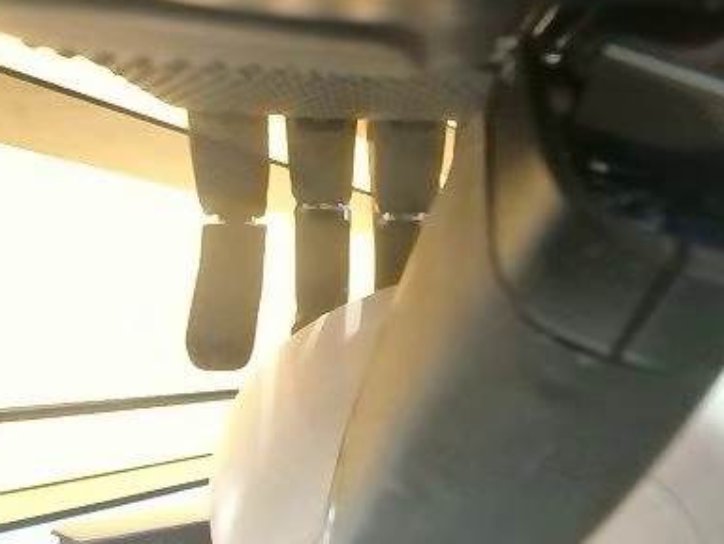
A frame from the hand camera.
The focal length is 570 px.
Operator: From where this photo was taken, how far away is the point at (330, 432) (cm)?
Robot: Approximately 10.5 cm.
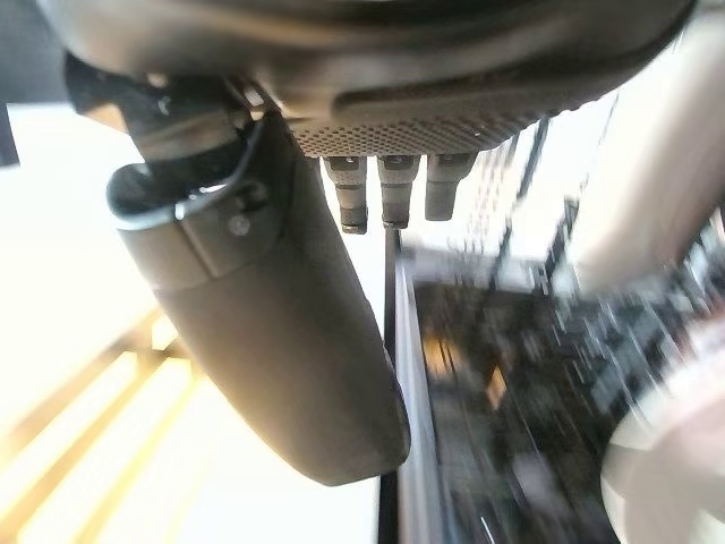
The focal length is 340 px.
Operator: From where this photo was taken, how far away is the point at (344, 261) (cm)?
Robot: Approximately 7.4 cm.
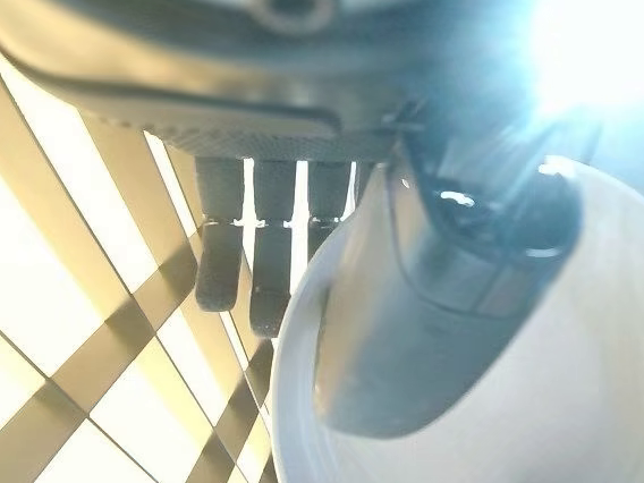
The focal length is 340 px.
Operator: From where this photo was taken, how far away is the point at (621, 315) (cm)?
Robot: Approximately 10.5 cm.
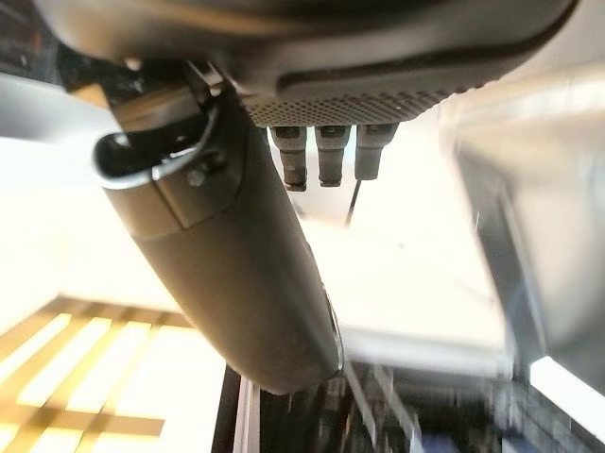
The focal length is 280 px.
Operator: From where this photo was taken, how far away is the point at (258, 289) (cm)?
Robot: Approximately 6.7 cm.
